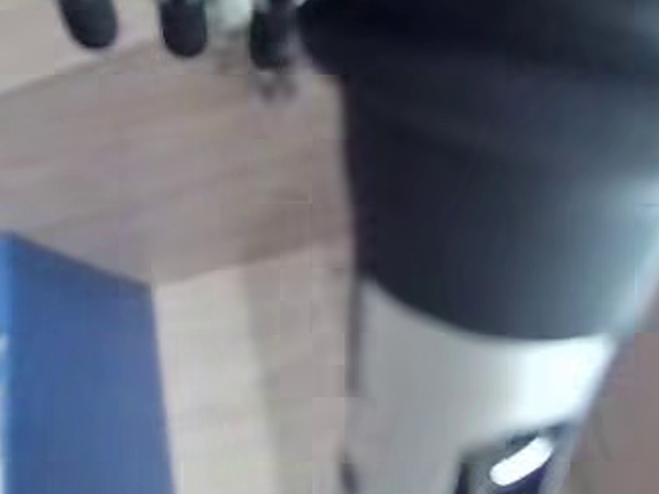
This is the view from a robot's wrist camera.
[request] Say how far the spot at pixel (15, 273) is from the spot at pixel (97, 99). Use centimeters. Number only.
[reply] 17.7
[request] Quick sanity check: the spot at pixel (422, 25) more than 3.8 centimeters out from the camera?
[reply] yes
[request] How much distance separates the camera from the spot at pixel (67, 105), in centimeters? Number only.
[reply] 22.5
[request] How far away from the viewer does the spot at pixel (212, 486) sit, in centimeters? Number only.
[reply] 50.7
[request] Tell me how far it is between the spot at pixel (212, 486) and the spot at pixel (160, 452). Use centimeters. Number only.
[reply] 5.2
